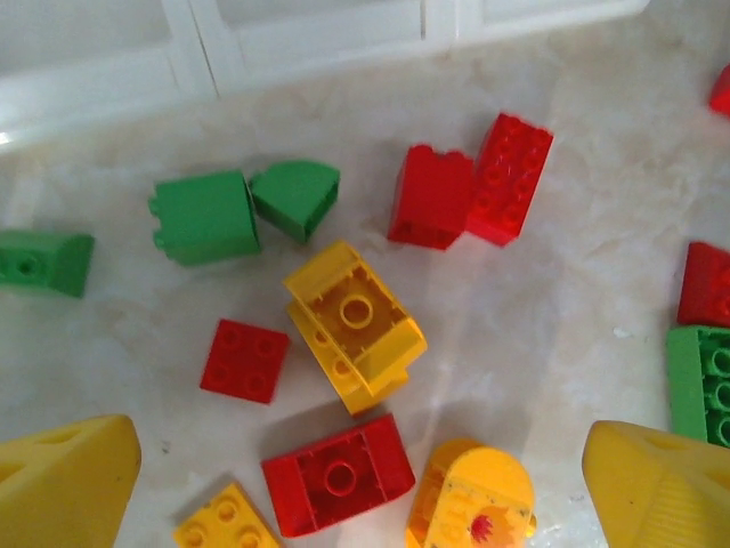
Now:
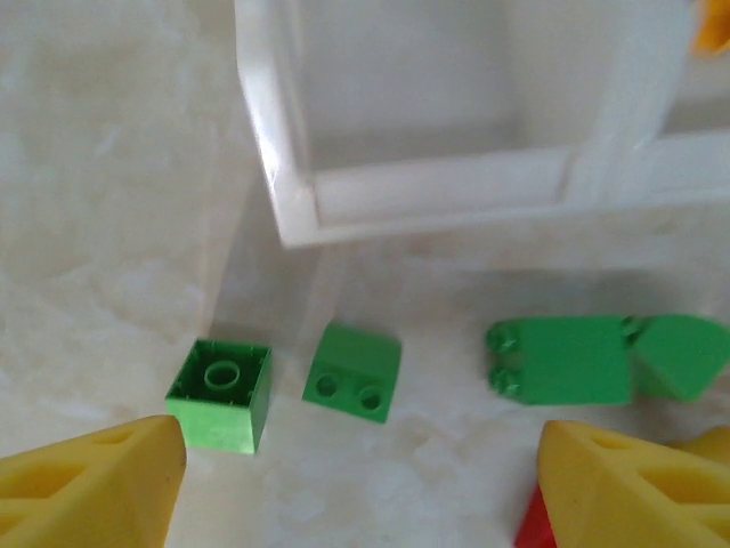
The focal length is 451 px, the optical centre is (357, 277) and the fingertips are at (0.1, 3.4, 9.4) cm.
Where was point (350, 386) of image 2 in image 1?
[13, 261]
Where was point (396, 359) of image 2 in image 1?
[77, 243]
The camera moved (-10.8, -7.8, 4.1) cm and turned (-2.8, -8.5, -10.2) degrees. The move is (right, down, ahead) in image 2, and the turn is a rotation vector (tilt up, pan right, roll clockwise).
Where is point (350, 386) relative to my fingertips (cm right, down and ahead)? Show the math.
Match in image 1: (13, 261)
Lens distortion: small
Without the rotation = (13, 261) rotated by (2.8, 8.5, 10.2) degrees = (116, 192)
Shift in x = 116 - 350 = -234 px
Pixels from centre = 116 - 357 = -241 px
Depth = (focal length * move right - pixels from centre * move ahead) / shift = (451 * (-10.8) - (-241) * 4.1) / (-234) = (-4870.8 - (-988.1)) / (-234) = -3882.7 / (-234) = 16.6 cm
Right of the camera = (x - centre x) * depth / focal length = (350 - 357) * 16.6 / 451 = -0.3 cm
Down from the camera = (y - centre y) * depth / focal length = (386 - 277) * 16.6 / 451 = 4.0 cm
Offset = (right, down, depth) - fingertips = (-0.3, 4.0, 16.6) - (0.1, 3.4, 9.4) = (-0.4, 0.6, 7.2) cm
Between the fingers? no
